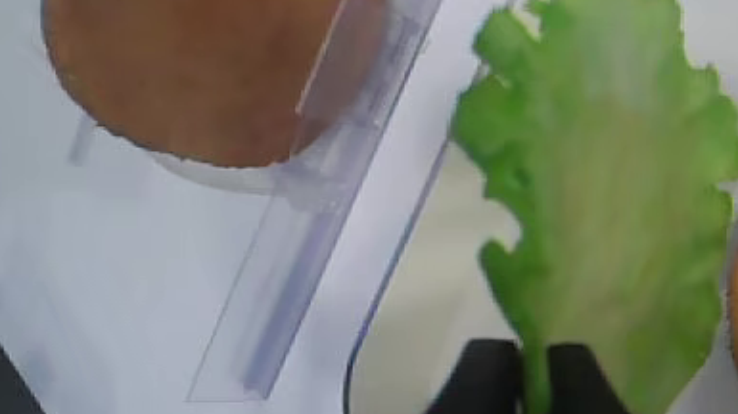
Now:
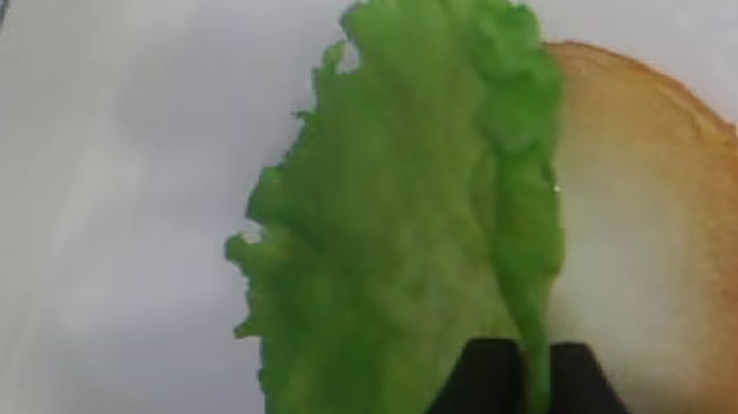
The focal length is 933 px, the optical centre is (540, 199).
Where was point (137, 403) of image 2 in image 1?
hidden
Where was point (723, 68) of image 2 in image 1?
out of view
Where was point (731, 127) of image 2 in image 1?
out of view
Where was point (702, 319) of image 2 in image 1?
out of view
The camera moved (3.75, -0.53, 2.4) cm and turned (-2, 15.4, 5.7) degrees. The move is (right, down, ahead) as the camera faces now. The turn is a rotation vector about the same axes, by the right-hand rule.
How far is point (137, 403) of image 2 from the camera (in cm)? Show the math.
Same point in image 1: hidden, so can't triangulate
Estimated depth ≈ 22.0 cm
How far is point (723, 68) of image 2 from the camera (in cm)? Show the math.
Same point in image 1: out of view, so can't triangulate
Estimated depth ≈ 16.8 cm
